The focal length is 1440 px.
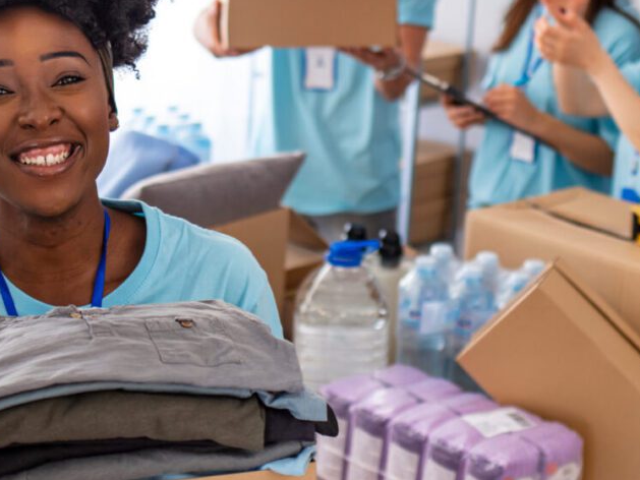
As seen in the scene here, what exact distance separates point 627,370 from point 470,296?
1.27 ft

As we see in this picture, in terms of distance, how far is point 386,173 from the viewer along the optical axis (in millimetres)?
3549

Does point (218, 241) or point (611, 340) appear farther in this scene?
point (611, 340)

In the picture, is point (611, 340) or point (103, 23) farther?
point (611, 340)

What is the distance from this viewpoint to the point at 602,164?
3.17m

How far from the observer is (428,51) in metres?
4.35

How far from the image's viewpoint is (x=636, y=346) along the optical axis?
2.07 m

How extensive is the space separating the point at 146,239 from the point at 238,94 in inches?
121

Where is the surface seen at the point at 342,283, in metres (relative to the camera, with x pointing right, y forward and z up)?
(0.04, 2.37, -0.07)

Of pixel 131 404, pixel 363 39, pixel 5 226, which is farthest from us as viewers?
pixel 363 39

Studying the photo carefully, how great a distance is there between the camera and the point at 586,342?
2.03 meters

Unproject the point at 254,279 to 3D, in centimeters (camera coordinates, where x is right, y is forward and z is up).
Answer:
(-7, 147, -4)

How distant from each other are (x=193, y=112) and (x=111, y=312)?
3.16 meters

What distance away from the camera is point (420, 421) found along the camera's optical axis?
2038mm

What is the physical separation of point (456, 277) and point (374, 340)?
0.17 meters

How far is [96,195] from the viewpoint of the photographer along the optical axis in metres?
1.44

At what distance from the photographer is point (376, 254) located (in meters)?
2.47

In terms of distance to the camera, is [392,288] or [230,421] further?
[392,288]

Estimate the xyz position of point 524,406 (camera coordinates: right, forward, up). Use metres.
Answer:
(0.31, 2.15, -0.25)

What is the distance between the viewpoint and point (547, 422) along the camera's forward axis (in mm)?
2071

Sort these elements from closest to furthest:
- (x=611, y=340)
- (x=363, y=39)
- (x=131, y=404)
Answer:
(x=131, y=404) → (x=611, y=340) → (x=363, y=39)

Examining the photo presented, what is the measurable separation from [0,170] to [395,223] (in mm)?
2347

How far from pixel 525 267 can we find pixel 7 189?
113 cm
